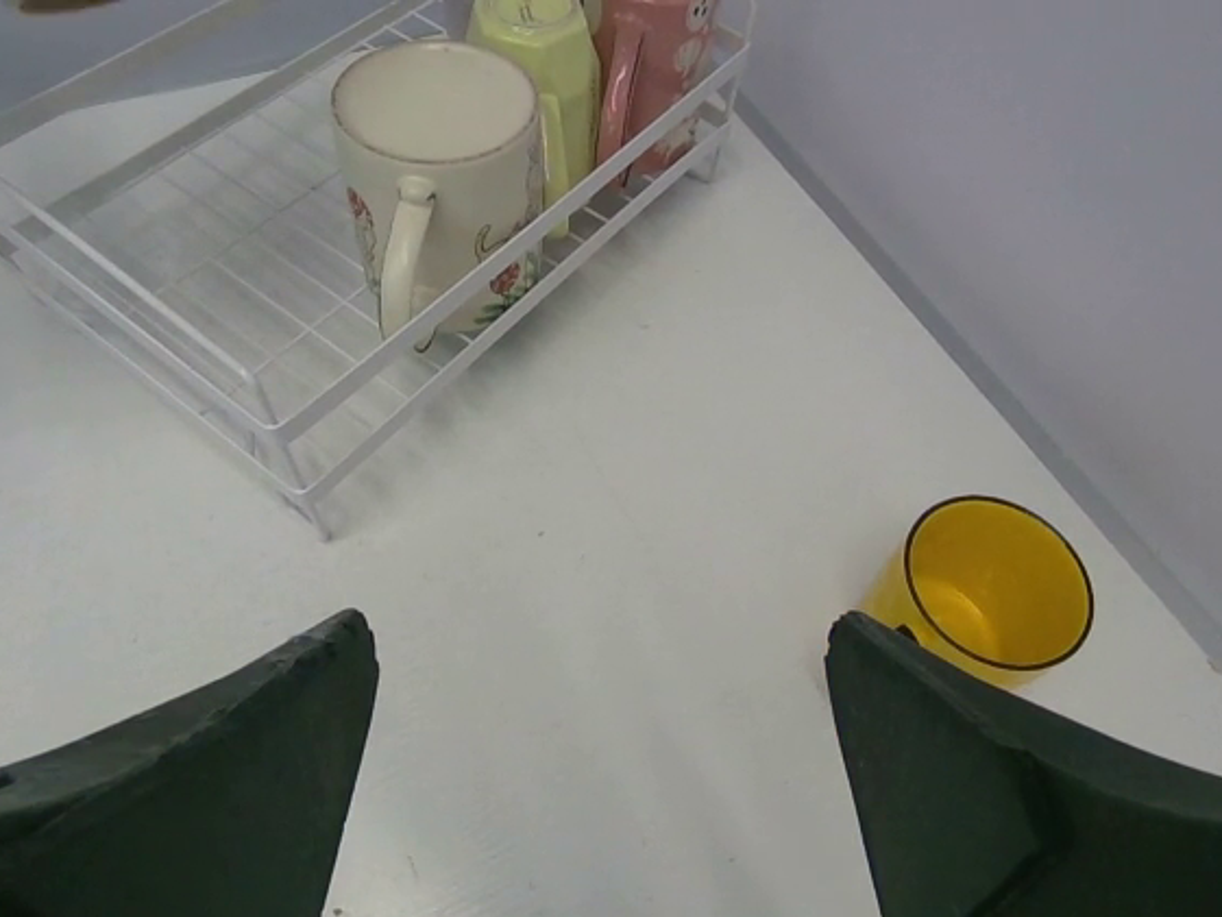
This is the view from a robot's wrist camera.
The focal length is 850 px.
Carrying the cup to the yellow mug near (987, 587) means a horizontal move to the right in the frame.
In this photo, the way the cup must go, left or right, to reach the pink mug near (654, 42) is right.
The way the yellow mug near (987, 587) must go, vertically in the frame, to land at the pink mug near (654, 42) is up.
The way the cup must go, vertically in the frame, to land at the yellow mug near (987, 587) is down.
